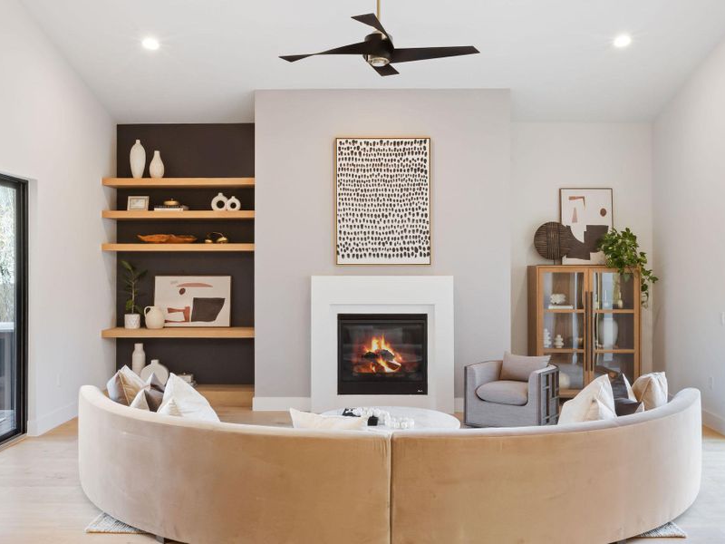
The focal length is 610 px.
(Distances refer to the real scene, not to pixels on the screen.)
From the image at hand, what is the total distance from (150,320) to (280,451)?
3.83 m

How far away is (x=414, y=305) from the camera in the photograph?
557 cm

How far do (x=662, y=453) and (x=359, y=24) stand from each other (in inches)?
146

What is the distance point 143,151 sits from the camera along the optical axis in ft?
20.0

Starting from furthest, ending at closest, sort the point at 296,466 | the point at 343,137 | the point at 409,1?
the point at 343,137, the point at 409,1, the point at 296,466

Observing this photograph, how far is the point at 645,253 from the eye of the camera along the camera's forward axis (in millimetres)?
6249

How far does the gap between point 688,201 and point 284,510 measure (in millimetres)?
4607

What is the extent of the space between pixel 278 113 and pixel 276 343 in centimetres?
213

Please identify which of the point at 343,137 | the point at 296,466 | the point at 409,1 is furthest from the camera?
the point at 343,137

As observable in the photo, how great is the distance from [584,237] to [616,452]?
3839mm

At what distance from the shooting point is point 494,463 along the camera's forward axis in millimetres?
2562

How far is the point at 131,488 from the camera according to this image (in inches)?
117

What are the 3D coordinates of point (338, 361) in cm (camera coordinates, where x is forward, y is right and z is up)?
(560, -22, -82)

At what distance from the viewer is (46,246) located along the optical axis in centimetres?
502

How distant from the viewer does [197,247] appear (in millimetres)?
5919

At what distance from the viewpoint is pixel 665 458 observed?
2.93m

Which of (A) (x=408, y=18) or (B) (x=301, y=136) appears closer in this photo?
(A) (x=408, y=18)

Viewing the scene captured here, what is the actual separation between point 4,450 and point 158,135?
10.9 feet

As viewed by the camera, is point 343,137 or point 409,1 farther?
point 343,137

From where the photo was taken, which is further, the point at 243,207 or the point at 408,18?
the point at 243,207

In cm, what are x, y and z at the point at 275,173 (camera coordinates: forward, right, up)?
(566, -81, 91)

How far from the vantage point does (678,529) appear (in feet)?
9.73

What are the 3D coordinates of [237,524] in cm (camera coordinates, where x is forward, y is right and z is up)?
(268, -54, -110)
